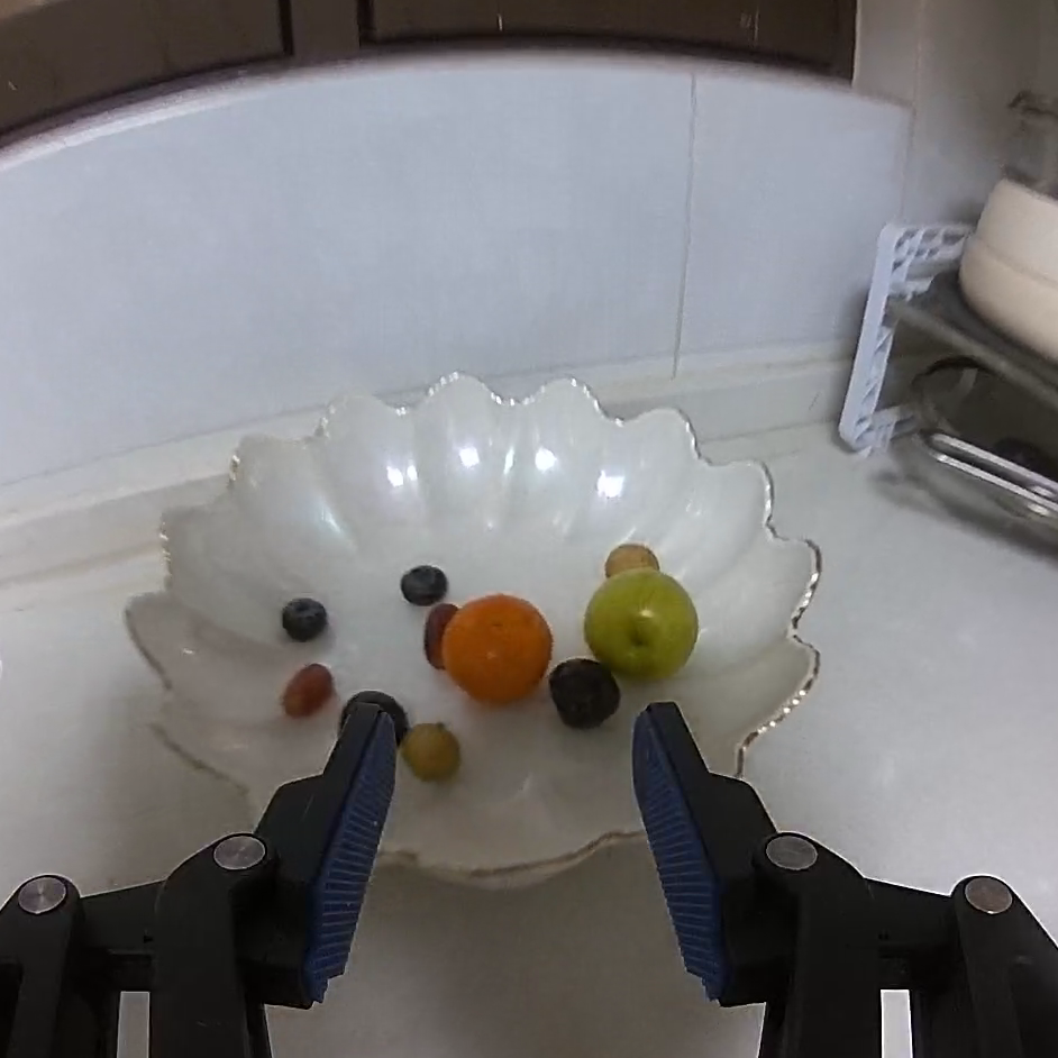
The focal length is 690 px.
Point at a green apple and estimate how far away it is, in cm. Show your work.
Pixel: (644, 616)
Edges: (584, 623), (696, 623)
Size in pixels = 696 - 584 = 112 px
Physical size ≈ 4.7 cm
Distance from the camera = focal length × physical size / size in pixels = 690 × 4.7 / 112 = 29.0 cm
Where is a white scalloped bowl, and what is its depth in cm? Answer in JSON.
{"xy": [512, 494], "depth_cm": 38.2}
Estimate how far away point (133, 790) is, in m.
0.258
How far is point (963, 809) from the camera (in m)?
0.237
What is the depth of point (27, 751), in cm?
26.6
